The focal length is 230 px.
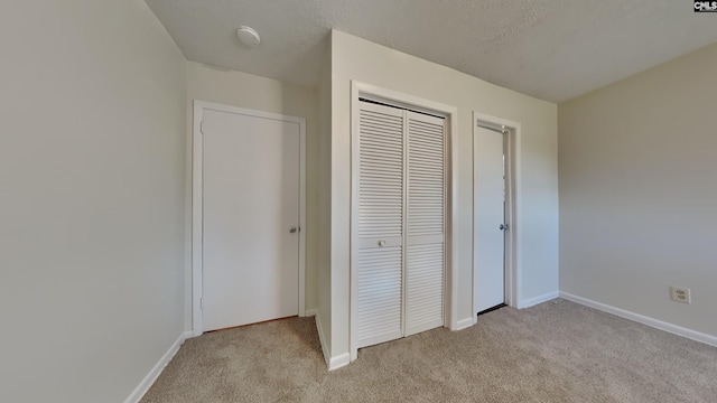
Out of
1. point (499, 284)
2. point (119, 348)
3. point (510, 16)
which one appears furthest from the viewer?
point (499, 284)

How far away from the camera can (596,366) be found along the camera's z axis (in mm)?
1496

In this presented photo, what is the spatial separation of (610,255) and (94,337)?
388 cm

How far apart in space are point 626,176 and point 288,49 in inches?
127

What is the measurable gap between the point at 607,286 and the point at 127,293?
3.88m

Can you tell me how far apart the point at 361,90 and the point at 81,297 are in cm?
179

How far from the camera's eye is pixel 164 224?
1.53 m

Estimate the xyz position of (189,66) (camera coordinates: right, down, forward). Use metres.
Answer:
(-1.39, -1.11, 1.86)

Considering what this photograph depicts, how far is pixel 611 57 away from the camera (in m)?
1.84

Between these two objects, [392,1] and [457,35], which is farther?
[457,35]

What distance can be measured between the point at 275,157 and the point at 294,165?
0.18 metres

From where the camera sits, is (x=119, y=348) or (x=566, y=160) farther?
(x=566, y=160)

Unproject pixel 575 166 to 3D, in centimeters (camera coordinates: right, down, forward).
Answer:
(239, -39, 250)

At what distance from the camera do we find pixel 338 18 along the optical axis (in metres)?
1.43

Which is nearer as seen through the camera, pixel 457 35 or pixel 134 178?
pixel 134 178

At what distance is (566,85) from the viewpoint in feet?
7.39

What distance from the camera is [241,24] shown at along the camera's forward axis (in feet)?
4.82

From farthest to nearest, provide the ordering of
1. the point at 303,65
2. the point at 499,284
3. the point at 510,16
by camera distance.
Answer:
the point at 499,284, the point at 303,65, the point at 510,16

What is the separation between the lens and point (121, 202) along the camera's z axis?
3.84ft

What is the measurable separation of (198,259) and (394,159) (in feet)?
5.85

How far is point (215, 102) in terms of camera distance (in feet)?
6.27

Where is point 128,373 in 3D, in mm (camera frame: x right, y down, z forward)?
(-1221, 912, 1199)

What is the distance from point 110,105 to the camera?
3.62 feet
